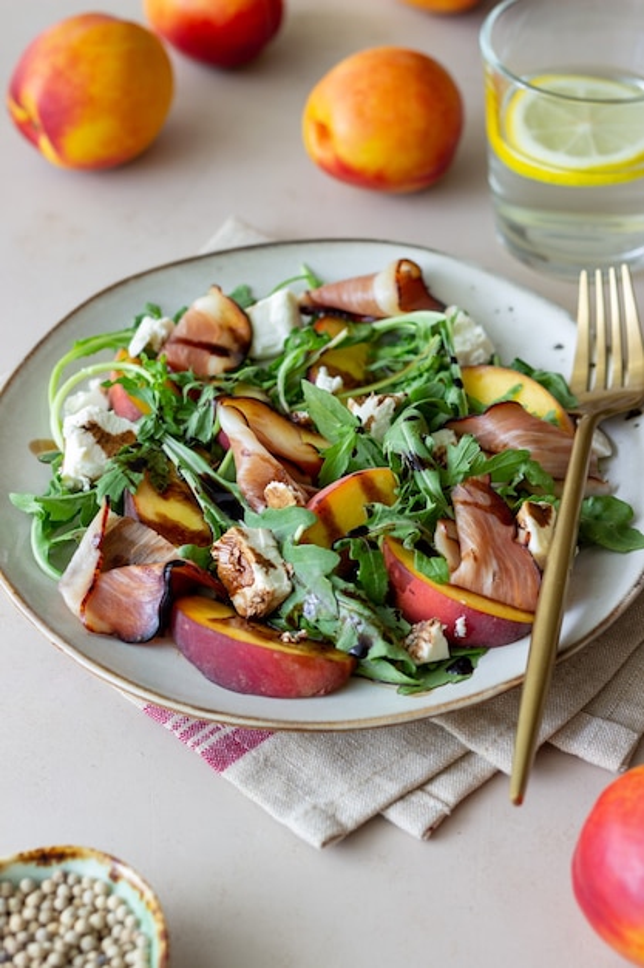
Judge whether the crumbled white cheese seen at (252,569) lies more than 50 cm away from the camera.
Yes
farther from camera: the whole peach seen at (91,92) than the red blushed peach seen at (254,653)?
Yes
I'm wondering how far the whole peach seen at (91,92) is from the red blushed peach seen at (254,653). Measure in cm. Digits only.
35.5
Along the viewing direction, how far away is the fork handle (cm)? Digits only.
62.3
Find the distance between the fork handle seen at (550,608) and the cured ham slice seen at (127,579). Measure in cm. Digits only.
14.8
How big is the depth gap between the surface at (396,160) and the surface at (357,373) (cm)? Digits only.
11.6
